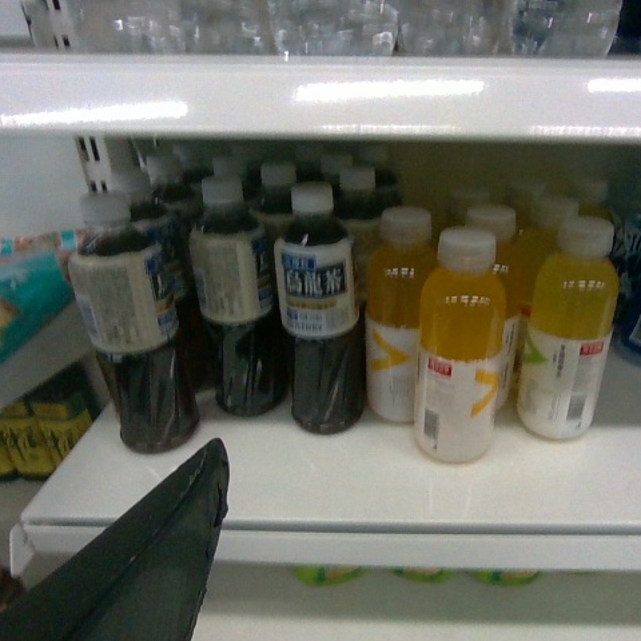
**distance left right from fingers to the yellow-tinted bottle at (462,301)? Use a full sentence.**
The TCP must translate sideways to align with the yellow-tinted bottle at (462,301), by 3.3 centimetres right.

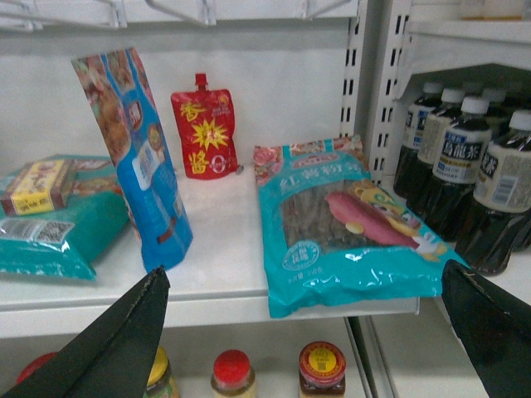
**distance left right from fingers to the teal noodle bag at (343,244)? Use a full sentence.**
The TCP must translate sideways to align with the teal noodle bag at (343,244), by 6.8 centimetres right.

